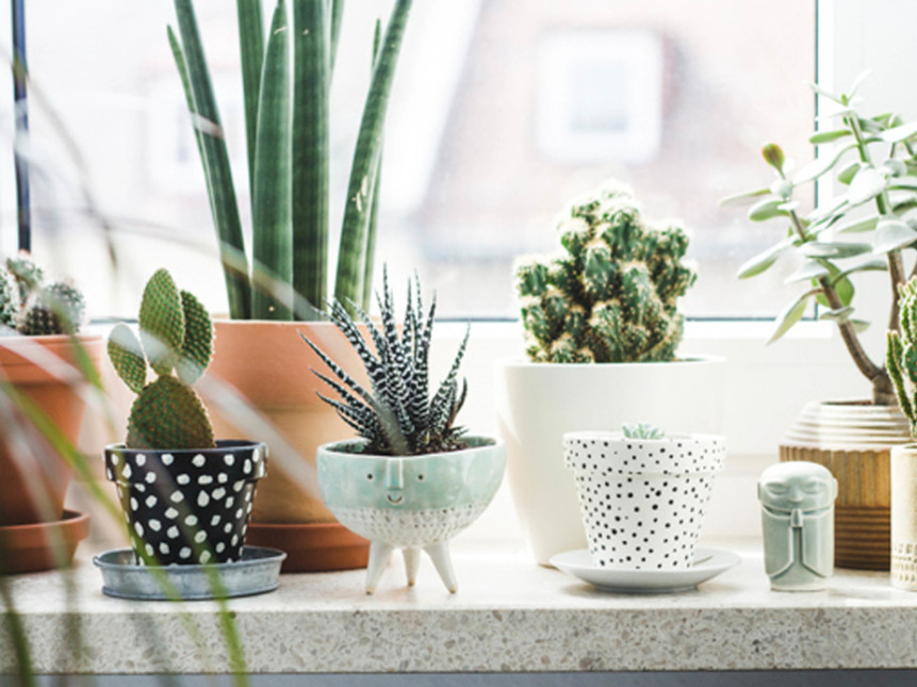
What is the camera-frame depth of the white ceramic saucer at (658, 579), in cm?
186.3
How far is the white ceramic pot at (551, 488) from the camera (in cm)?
197.3
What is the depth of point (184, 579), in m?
1.857
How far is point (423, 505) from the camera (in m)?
1.855
